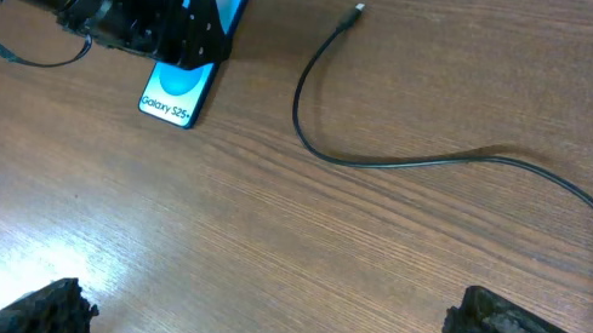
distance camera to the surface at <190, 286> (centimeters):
35.9
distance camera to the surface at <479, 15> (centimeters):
32.0
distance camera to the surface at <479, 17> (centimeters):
32.0
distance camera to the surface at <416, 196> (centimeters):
31.0
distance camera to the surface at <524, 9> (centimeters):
31.0
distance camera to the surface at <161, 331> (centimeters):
36.1
